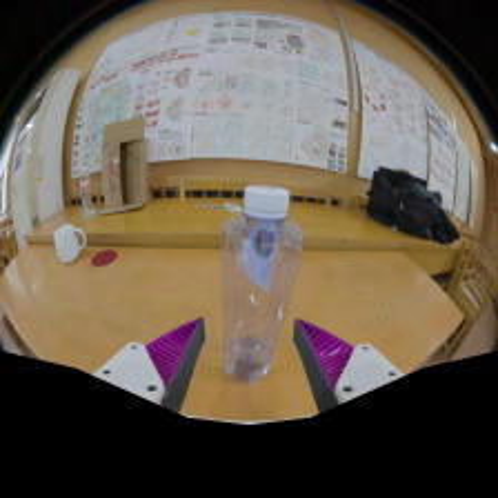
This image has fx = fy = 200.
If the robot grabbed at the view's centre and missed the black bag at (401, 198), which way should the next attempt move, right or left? Right
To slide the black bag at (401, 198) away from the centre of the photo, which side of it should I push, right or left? Left
